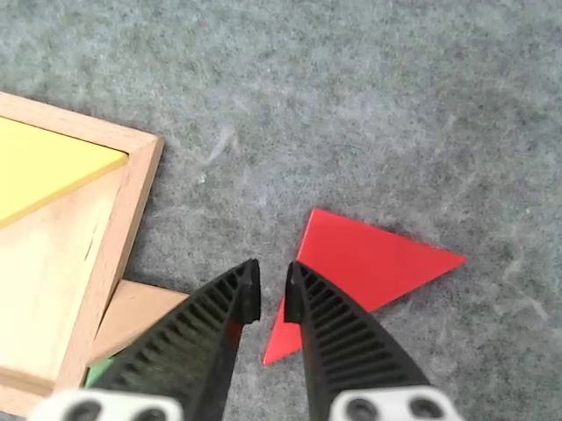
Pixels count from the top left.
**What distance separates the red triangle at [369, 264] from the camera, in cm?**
~16.5 centimetres

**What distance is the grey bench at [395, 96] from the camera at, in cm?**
~18.1 centimetres

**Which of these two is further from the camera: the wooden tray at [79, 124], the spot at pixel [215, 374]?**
the wooden tray at [79, 124]

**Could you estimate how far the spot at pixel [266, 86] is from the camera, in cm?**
~18.1 centimetres

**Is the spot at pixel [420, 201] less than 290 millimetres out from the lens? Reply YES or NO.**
YES

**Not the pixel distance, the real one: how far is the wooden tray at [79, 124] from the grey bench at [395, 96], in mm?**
~138 millimetres

